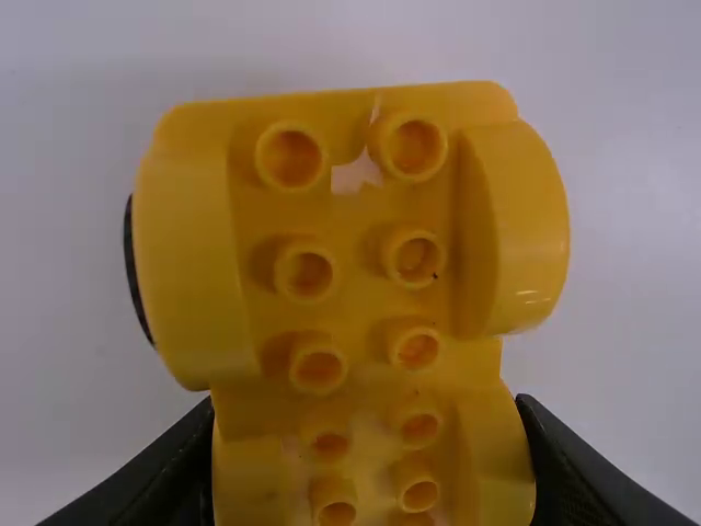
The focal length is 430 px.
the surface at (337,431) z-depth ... 7.3 centimeters.
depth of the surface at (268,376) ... 6.9 centimeters.
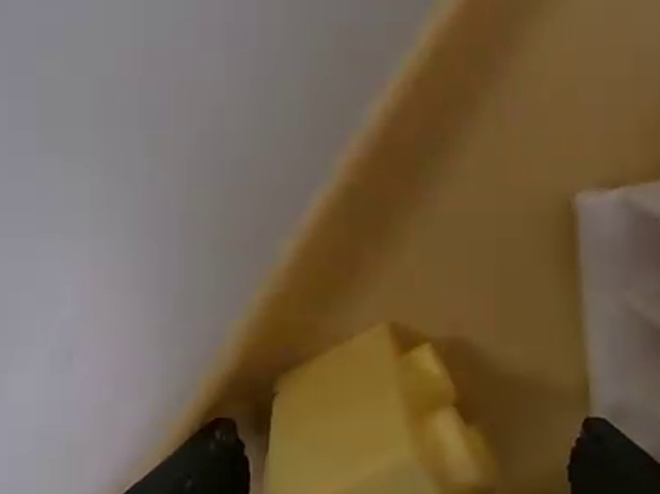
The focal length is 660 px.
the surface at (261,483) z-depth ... 10.6 centimeters.
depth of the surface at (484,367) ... 10.3 centimeters.
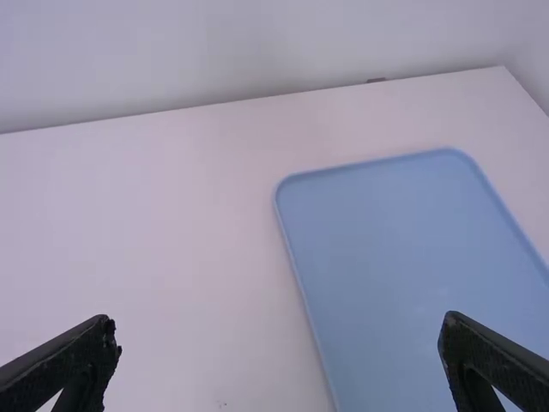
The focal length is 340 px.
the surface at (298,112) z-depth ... 46.1 centimeters.
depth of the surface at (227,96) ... 47.0 centimeters.
